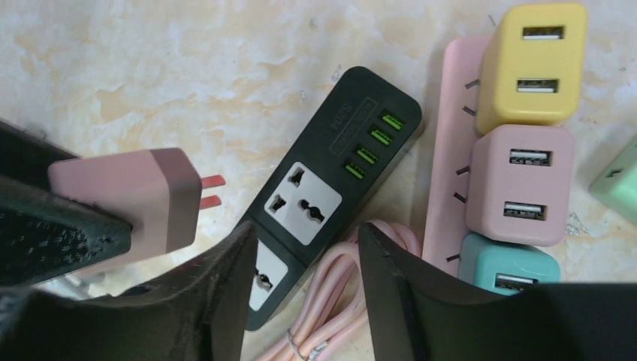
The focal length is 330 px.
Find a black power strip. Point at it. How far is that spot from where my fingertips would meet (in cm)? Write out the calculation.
Where the fingertips would meet: pixel (309, 227), depth ~ 14.9 cm
Black power strip: pixel (315, 197), depth ~ 17.5 cm
Forward = object depth - fingertip depth = 17.5 - 14.9 = 2.6 cm
Right of the fingertips ~ 0.2 cm
Down from the fingertips ~ -1.3 cm
Total distance = sqrt(forward**2 + right**2 + down**2) = sqrt(2.6**2 + 0.2**2 + (-1.3)**2) = 2.9 cm
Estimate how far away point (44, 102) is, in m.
0.288
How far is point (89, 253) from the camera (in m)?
0.103
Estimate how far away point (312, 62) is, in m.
0.210
